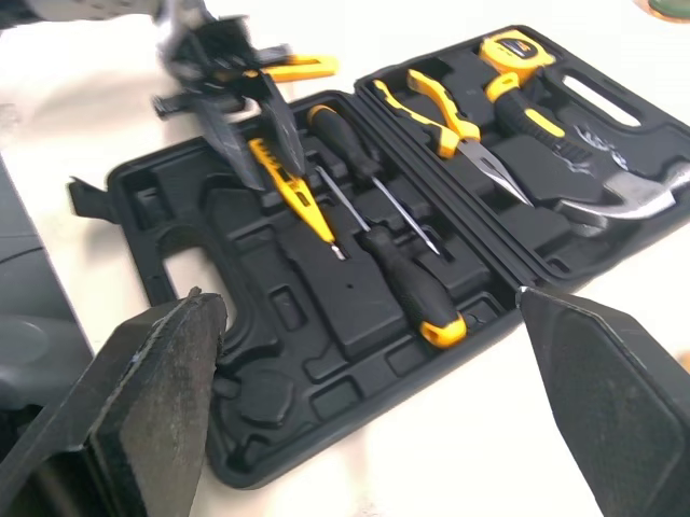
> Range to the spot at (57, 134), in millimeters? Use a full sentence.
The range from the camera to the spot at (57, 134) is 358 mm.
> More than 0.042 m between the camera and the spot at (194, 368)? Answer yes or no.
Yes.
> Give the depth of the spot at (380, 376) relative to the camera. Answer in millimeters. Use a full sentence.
The camera is separated from the spot at (380, 376) by 225 mm.
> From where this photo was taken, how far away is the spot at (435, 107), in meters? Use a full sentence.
The camera sees the spot at (435, 107) at a depth of 0.335 m.
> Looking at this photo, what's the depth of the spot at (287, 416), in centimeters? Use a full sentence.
From the lens, the spot at (287, 416) is about 21.1 cm away.
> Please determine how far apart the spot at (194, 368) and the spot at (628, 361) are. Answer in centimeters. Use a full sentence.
Measured in 3D, the distance from the spot at (194, 368) to the spot at (628, 361) is 7.3 cm.
